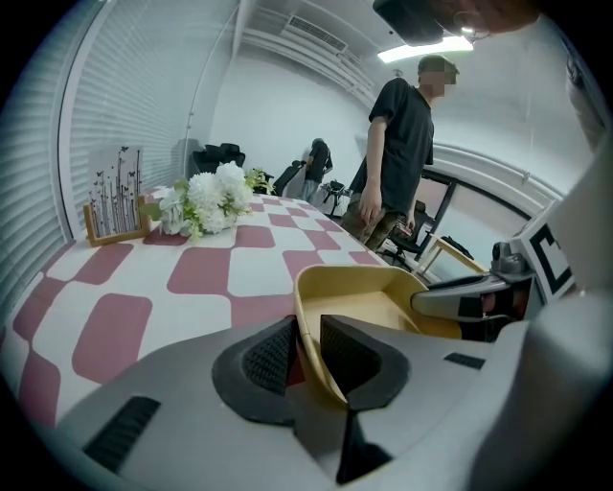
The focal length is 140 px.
(1) Which has the larger distance to the camera, the spot at pixel x=243, y=222 or the spot at pixel x=313, y=284?
[A] the spot at pixel x=243, y=222
[B] the spot at pixel x=313, y=284
Solution: [A] the spot at pixel x=243, y=222
(2) How far off is the checkered counter located at x=211, y=278 from the spot at pixel x=258, y=215?
[A] 22cm
[B] 11cm
Solution: [A] 22cm
(3) does the checkered counter located at x=211, y=278 sit further than 28cm away from the lens
[A] No
[B] Yes
Solution: [A] No
(4) Along the viewing direction, how far away is the spot at pixel x=260, y=154?
[A] 208cm
[B] 116cm
Solution: [A] 208cm
(5) From where this photo was taken, how far away is the spot at pixel x=258, y=215?
[A] 32cm
[B] 15cm
Solution: [A] 32cm
(6) Can you tell if the spot at pixel x=298, y=221 is more than 15cm away from the camera?
[A] Yes
[B] No
Solution: [A] Yes
(7) depth of the spot at pixel x=306, y=155
[A] 242cm
[B] 423cm
Solution: [A] 242cm
